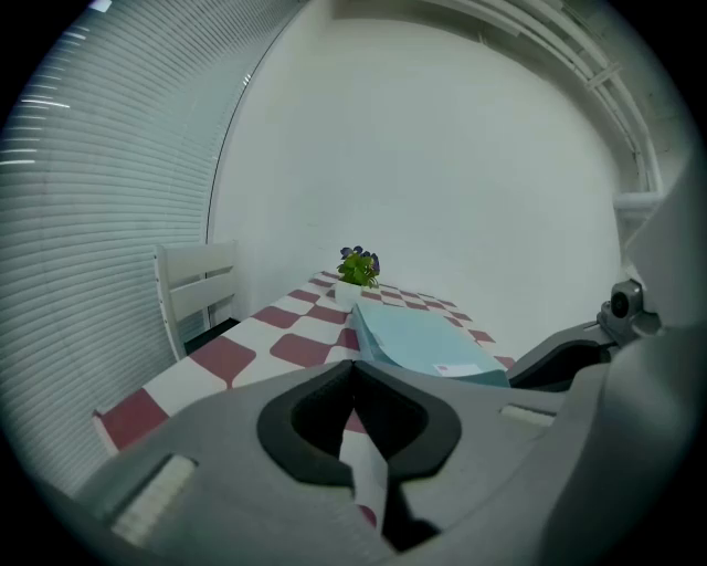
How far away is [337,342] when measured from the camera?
27.8 centimetres

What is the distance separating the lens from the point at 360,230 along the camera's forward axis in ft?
2.328

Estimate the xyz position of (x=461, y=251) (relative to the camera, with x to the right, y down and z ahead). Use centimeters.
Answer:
(49.4, -14.2, 67.3)

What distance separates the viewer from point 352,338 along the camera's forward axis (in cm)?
29.6

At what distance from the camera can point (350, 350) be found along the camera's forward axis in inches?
10.28

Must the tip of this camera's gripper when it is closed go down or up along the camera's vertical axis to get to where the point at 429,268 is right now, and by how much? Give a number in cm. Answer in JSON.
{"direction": "up", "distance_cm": 12.0}

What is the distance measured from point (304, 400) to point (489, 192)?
37.96 inches

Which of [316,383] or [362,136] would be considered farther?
[362,136]

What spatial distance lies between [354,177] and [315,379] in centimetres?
76.9

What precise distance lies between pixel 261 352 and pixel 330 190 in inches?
27.27

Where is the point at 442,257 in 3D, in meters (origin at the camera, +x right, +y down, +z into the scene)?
(0.404, -0.116, 0.691)

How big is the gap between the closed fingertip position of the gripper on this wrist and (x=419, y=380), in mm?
44

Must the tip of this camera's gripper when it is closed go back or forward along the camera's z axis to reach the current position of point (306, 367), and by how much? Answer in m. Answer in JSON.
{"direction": "forward", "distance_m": 0.097}

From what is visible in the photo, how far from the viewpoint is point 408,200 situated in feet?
2.141

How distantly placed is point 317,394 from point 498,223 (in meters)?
0.955

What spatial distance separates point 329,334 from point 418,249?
1.885ft

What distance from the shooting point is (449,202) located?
2.068ft

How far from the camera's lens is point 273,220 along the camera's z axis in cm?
74.4

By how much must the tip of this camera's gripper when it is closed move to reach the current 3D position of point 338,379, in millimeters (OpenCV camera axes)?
(-16, 1, -24)

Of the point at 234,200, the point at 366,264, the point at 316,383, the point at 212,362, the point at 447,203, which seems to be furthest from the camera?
the point at 447,203

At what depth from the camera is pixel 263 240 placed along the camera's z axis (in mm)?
775

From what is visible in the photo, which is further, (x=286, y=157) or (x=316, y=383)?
(x=286, y=157)

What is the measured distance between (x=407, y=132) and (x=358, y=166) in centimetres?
27.9

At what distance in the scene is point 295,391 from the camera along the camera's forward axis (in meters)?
0.067

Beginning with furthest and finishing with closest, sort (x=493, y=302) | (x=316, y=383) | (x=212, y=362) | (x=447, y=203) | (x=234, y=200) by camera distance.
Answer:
1. (x=493, y=302)
2. (x=447, y=203)
3. (x=234, y=200)
4. (x=212, y=362)
5. (x=316, y=383)

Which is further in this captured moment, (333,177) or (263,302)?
(263,302)

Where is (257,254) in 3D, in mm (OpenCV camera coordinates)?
(-490, -146, 798)
